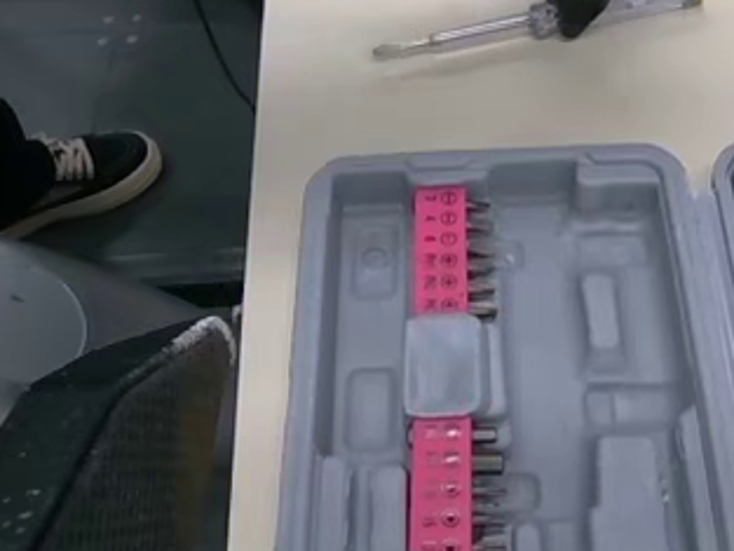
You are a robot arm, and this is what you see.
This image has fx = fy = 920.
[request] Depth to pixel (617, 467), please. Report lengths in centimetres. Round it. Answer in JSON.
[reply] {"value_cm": 23}
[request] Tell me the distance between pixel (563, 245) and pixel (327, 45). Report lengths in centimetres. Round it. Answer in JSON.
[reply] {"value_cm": 13}
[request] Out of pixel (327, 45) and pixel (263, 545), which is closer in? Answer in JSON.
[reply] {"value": "pixel (263, 545)"}
